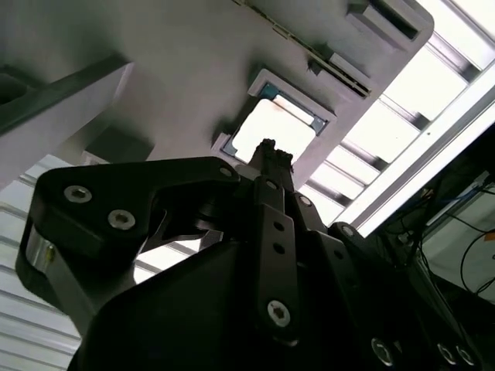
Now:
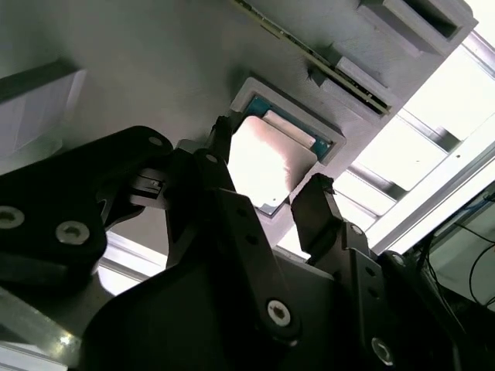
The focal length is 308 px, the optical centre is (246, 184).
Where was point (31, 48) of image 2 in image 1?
[91, 46]
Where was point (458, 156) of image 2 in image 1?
[428, 134]
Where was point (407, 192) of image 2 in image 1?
[389, 164]
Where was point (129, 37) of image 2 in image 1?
[169, 37]
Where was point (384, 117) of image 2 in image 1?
[366, 99]
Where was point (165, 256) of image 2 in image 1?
hidden
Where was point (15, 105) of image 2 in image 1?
[94, 88]
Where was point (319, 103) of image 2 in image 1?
[316, 89]
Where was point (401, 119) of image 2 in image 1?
[381, 103]
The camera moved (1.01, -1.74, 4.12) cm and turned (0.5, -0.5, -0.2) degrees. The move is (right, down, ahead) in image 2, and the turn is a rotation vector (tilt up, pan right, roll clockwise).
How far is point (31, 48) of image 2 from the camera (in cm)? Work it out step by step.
Same point in image 1: (91, 46)
Lens distortion: small
With the camera's turn undone = (91, 46) rotated by (-0.5, 0.5, 0.2) degrees = (95, 49)
Shift in x = 95 - 31 = 64 px
Pixels from centre = 95 - 246 = -151 px
Depth = (focal length * move right - pixels from centre * move ahead) / shift = (308 * 1.01 - (-151) * 4.12) / 64 = (311.08 - (-622.12)) / 64 = 933.2 / 64 = 14.6 cm
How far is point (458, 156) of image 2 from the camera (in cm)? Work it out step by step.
Same point in image 1: (428, 134)
Lens distortion: small
With the camera's turn undone = (428, 134) rotated by (-0.5, 0.5, 0.2) degrees = (432, 137)
Shift in x = 432 - 458 = -26 px
Pixels from centre = 432 - 246 = 186 px
Depth = (focal length * move right - pixels from centre * move ahead) / shift = (308 * 1.01 - 186 * 4.12) / (-26) = (311.08 - 766.32) / (-26) = -455.24 / (-26) = 17.5 cm
